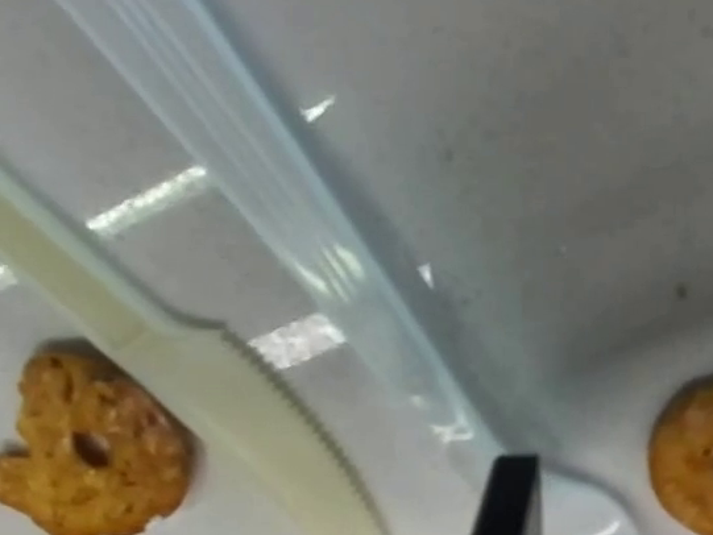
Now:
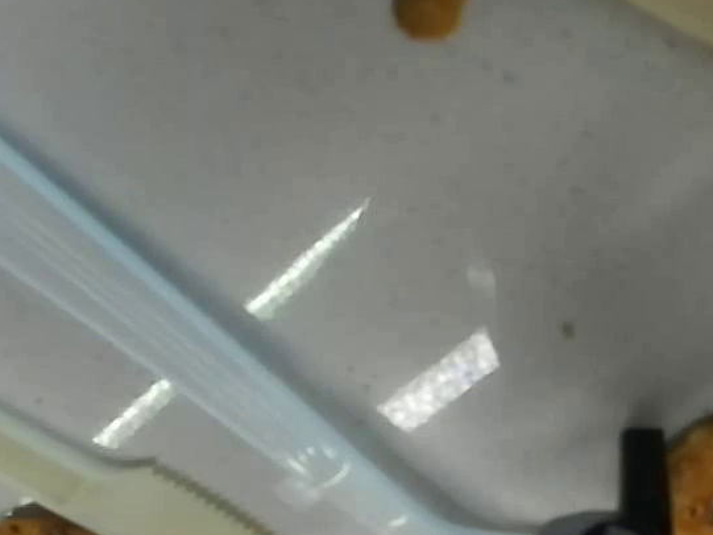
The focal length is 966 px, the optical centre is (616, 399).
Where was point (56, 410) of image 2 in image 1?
[136, 250]
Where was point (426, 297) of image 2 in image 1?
[555, 227]
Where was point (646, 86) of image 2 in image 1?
out of view
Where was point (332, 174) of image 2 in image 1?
[502, 82]
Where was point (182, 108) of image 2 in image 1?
out of view
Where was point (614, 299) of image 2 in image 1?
out of view
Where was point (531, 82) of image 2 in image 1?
out of view
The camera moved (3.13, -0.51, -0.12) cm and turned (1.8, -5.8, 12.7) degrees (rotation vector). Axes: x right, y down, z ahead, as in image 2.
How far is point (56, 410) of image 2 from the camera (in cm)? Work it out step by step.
Same point in image 1: (136, 250)
Lens distortion: small
Without the rotation = (136, 250) rotated by (-1.8, 5.8, -12.7) degrees = (236, 380)
Disparity in x = 236 - 56 = 180 px
Pixels from centre = 236 - 616 = -380 px
Depth = (focal length · move right - pixels from centre · move ahead) / disparity = (966 · 3.13 - (-380) · (-0.12)) / 180 = (3023.58 - 45.6) / 180 = 2977.98 / 180 = 16.5 cm
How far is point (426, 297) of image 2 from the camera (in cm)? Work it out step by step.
Same point in image 1: (555, 227)
Lens distortion: small
Without the rotation = (555, 227) rotated by (-1.8, 5.8, -12.7) degrees = (619, 265)
Disparity in x = 619 - 426 = 193 px
Pixels from centre = 619 - 616 = 3 px
Depth = (focal length · move right - pixels from centre · move ahead) / disparity = (966 · 3.13 - 3 · (-0.12)) / 193 = (3023.58 - (-0.36)) / 193 = 3023.94 / 193 = 15.7 cm
